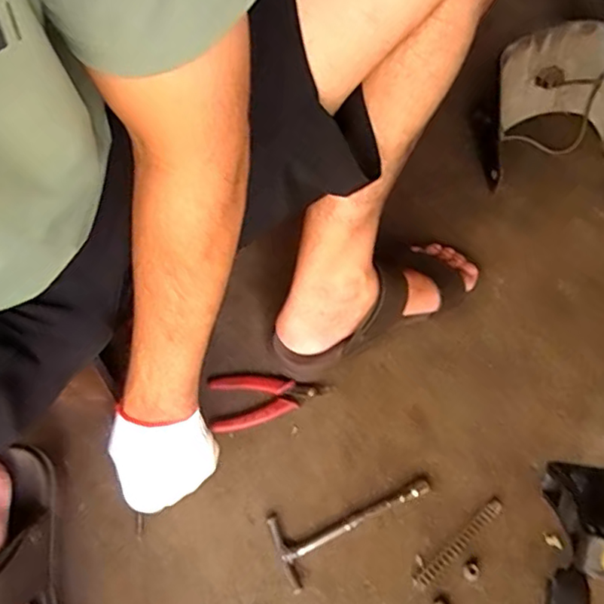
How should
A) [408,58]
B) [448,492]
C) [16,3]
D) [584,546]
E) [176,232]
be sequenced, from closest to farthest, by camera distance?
[16,3]
[584,546]
[176,232]
[408,58]
[448,492]

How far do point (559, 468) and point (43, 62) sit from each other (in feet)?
1.200

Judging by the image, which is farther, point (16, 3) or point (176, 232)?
point (176, 232)

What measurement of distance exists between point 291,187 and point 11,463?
0.355 meters

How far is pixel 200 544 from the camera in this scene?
0.547 meters

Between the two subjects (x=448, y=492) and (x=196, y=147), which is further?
(x=448, y=492)

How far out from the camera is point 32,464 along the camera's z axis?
0.530 metres

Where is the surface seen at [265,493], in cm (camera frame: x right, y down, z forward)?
(-3.6, 18.9, 57.0)

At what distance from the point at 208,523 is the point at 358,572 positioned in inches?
5.88

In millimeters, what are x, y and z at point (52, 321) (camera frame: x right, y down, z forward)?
(-178, 14, 412)

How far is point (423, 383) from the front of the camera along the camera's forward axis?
632mm

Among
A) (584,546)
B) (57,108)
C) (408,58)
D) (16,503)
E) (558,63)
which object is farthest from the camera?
(558,63)

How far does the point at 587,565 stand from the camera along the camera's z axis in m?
0.298

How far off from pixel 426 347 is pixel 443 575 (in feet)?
0.781

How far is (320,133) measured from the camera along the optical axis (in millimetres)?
413

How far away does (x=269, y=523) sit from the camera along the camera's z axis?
0.549 m

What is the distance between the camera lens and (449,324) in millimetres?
673

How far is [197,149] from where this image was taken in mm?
312

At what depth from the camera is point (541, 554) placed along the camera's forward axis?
53.4cm

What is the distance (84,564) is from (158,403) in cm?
21.0

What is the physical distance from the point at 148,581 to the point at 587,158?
77.3cm

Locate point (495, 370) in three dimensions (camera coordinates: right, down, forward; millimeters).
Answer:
(214, 76, 640)

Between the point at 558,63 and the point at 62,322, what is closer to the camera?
the point at 62,322
